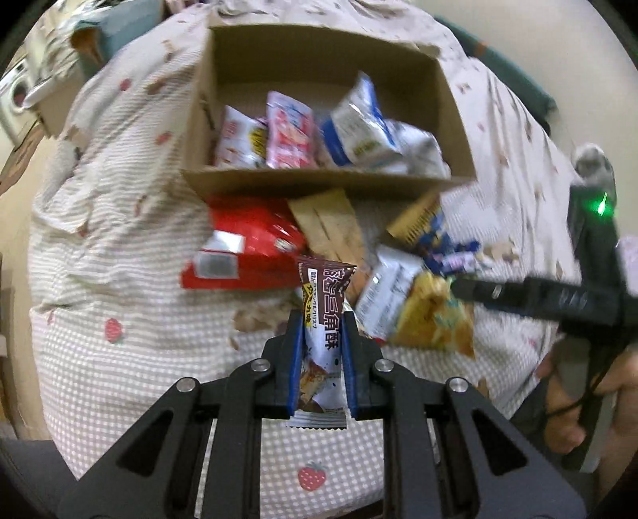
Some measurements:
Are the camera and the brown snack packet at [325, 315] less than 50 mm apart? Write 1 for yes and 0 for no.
0
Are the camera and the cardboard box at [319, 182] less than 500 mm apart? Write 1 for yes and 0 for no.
1
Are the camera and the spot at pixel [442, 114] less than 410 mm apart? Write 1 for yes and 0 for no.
1
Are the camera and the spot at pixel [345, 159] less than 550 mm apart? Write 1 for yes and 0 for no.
1
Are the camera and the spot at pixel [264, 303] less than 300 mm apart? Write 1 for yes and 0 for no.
1
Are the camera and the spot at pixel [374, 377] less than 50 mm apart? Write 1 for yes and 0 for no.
0
